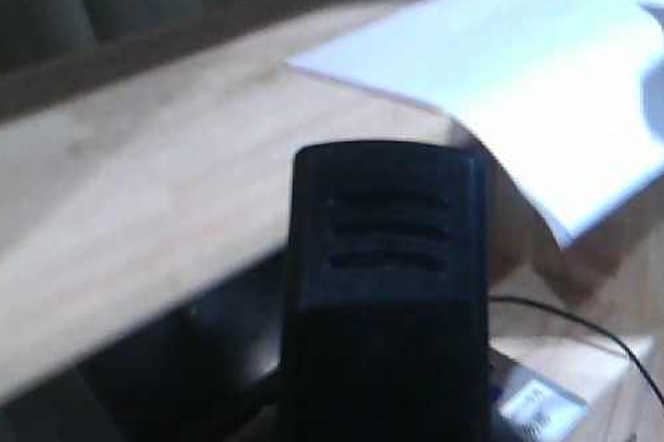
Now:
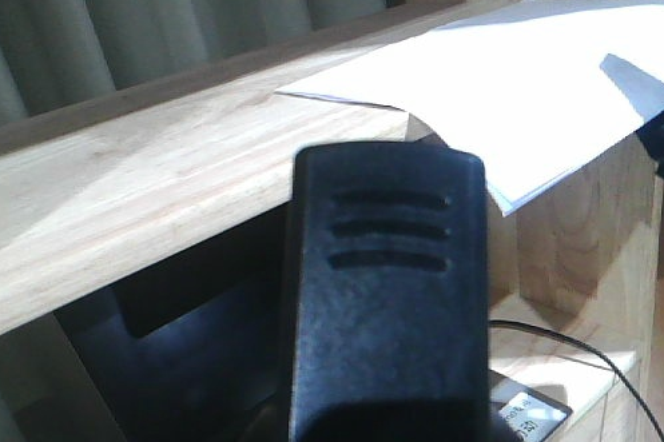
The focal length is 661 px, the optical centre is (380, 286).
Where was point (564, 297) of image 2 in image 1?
[580, 273]
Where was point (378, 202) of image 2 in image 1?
moved
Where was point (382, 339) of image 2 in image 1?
moved
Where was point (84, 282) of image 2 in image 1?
[62, 354]
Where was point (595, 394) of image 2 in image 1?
[608, 385]
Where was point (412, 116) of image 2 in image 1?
[449, 116]
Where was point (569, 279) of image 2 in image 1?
[588, 255]
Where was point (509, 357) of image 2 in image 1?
[519, 336]
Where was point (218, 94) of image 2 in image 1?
[216, 61]
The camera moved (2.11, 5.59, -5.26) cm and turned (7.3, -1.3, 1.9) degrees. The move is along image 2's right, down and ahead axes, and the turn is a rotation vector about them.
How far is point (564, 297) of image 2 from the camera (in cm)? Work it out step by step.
Same point in image 1: (580, 273)
Lens distortion: small
Without the rotation = (580, 273) rotated by (-7.3, 1.3, -1.9) degrees = (598, 351)
Disparity in y = 351 - 297 = 54 px
Pixels from centre = 351 - 286 = 65 px
Depth = (focal length * move down - pixels from centre * move ahead) / disparity = (661 * 5.59 - 65 * (-5.26)) / 54 = (3694.99 - (-341.9)) / 54 = 4036.89 / 54 = 74.8 cm
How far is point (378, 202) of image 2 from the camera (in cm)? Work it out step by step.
Same point in image 1: it moved, so can't triangulate
Estimated depth ≈ 10.1 cm
